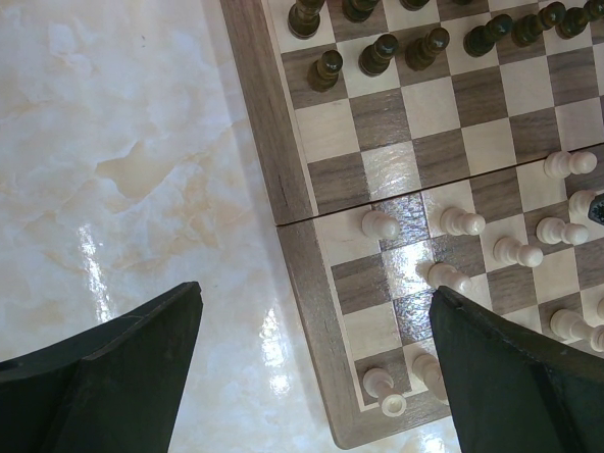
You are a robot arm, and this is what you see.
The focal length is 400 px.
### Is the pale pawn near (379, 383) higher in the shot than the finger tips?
no

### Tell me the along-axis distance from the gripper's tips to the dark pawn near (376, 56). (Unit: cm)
12 cm

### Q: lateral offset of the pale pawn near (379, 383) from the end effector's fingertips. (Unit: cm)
right: 4 cm

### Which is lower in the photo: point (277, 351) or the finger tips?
point (277, 351)

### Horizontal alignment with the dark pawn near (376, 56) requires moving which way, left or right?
right

